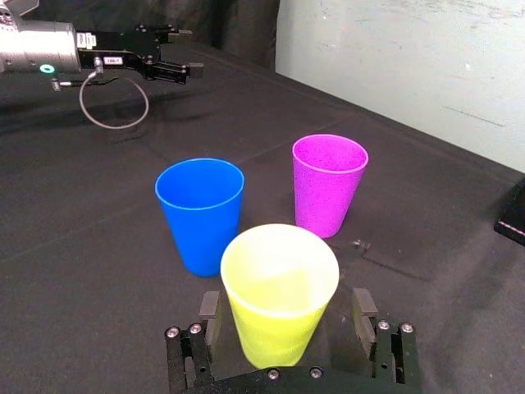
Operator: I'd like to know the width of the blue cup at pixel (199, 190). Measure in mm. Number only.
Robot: 55
